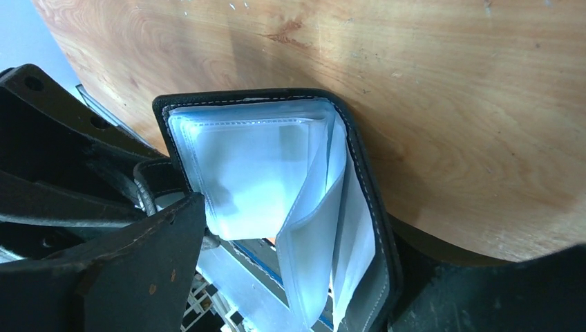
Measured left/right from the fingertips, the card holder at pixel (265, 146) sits 0.4 cm to the left.
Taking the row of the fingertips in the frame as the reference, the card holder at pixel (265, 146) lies above it.
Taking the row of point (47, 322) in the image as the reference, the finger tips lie above it.
